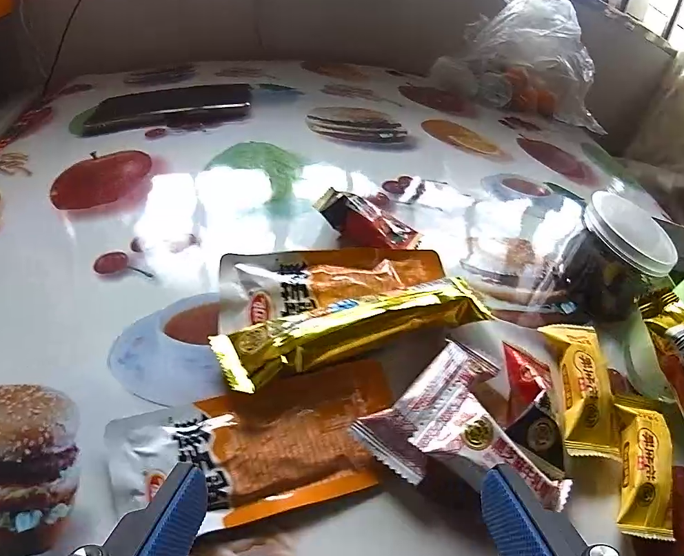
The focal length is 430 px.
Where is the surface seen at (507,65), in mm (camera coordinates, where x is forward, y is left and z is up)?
(472, -208, 283)

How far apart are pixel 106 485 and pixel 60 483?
22 mm

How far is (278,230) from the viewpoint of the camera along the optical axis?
25.0 centimetres

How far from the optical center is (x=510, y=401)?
171 mm

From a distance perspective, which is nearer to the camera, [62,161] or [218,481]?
[218,481]

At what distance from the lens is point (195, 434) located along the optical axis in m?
0.147

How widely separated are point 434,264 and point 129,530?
0.201m

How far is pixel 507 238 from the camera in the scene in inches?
11.10

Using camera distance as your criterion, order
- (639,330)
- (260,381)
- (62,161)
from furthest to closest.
(62,161) > (639,330) > (260,381)

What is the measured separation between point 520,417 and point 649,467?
0.257ft

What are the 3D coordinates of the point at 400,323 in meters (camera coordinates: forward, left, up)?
(0.186, -0.026, -0.020)

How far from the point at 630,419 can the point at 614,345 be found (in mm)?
63

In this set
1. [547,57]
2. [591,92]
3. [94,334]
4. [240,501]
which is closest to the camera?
[240,501]

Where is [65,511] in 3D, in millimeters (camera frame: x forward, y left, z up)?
(120, 109, -85)

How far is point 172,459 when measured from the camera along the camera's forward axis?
13.9 cm

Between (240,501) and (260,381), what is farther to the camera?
(260,381)

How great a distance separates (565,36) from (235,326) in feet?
1.695

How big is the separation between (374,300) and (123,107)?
0.340 meters

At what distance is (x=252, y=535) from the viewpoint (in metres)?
0.129

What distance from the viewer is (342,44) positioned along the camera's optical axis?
541mm

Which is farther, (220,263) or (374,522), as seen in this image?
(220,263)

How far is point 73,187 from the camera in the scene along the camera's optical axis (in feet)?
0.874

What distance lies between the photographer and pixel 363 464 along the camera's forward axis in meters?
0.152
